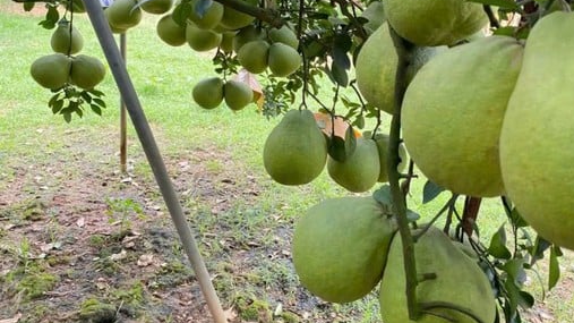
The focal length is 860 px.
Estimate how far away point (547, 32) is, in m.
0.808
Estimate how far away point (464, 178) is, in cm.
85.1
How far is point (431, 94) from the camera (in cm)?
86.5
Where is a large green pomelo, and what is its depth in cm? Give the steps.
Pixel: (462, 115)
Opposite edges: (444, 187), (481, 37)
Size in the image = sqrt((481 - 444)^2 + (187 - 37)^2) = 154 px
Real size: about 15.2 cm
Depth = focal length * real size / size in the image = 860 * 15.2 / 154 = 84.9 cm
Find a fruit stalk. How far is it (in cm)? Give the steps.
Pixel: (395, 177)
Opposite edges: (386, 23), (409, 317)
Size in the image = sqrt((409 - 386)^2 + (317 - 23)^2) = 295 px
Real size: about 35.5 cm
Depth = focal length * real size / size in the image = 860 * 35.5 / 295 = 103.5 cm
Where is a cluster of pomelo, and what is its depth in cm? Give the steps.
Pixel: (67, 61)
Opposite edges: (51, 48), (97, 84)
Size in the image = sqrt((97 - 51)^2 + (84 - 48)^2) = 58 px
Real size: about 20.1 cm
Depth = focal length * real size / size in the image = 860 * 20.1 / 58 = 298.0 cm
